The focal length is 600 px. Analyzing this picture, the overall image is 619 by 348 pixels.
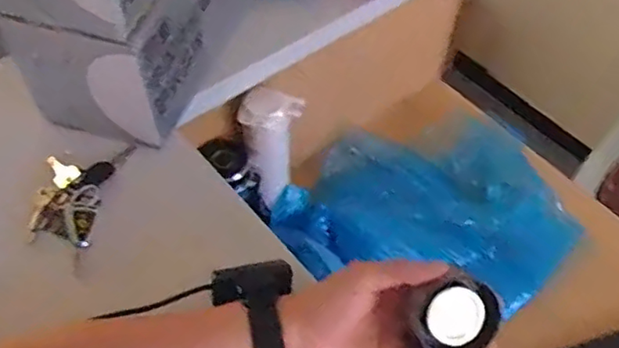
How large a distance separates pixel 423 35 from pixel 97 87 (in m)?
0.61

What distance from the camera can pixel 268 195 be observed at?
0.86m

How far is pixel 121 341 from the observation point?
46.6 centimetres

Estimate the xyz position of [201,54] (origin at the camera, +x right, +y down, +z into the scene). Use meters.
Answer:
(-0.123, -0.136, 0.680)

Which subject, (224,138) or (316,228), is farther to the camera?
(316,228)

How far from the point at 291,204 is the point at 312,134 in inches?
6.78

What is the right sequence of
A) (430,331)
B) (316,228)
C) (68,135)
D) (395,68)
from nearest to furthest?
(430,331) → (68,135) → (316,228) → (395,68)

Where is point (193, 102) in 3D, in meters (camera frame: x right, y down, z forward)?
(-0.132, -0.081, 0.682)

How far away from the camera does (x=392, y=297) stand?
477 millimetres

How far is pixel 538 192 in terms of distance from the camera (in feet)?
3.11

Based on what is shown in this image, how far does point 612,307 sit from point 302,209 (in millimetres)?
483

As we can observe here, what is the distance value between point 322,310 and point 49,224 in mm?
294

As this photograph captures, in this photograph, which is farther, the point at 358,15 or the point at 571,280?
the point at 571,280

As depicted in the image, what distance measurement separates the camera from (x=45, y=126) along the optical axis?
683 millimetres

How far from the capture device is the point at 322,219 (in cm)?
90.4

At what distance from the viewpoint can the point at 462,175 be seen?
0.98 meters

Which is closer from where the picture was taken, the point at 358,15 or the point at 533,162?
the point at 358,15

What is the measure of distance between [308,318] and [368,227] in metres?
0.46

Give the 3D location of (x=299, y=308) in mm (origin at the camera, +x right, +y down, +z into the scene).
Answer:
(-8, 108, 480)

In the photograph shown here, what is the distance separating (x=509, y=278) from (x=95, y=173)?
0.60 m

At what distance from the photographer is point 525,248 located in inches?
35.41

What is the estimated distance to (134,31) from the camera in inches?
20.91

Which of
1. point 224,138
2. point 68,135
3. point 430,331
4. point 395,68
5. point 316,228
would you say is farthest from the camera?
point 395,68
